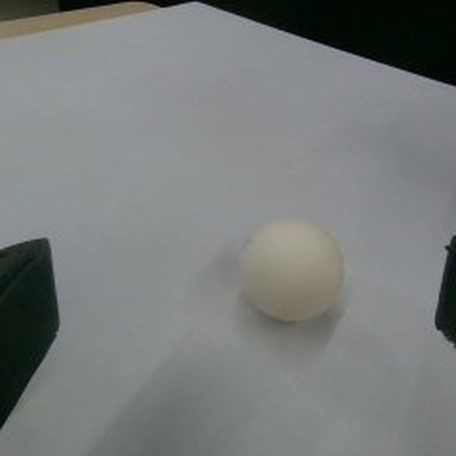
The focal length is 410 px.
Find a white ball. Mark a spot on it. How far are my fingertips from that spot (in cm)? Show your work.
Where the fingertips would meet: at (240, 255), depth ≈ 11.4 cm
White ball: at (293, 265), depth ≈ 14.8 cm
Forward = object depth - fingertip depth = 14.8 - 11.4 = 3.4 cm
Right of the fingertips ≈ 2.2 cm
Down from the fingertips ≈ 0.6 cm
Total distance = √(forward² + right² + down²) = √(3.4² + 2.2² + 0.6²) = 4.1 cm
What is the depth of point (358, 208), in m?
0.236
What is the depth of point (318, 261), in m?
0.149
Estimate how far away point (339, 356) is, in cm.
16.1
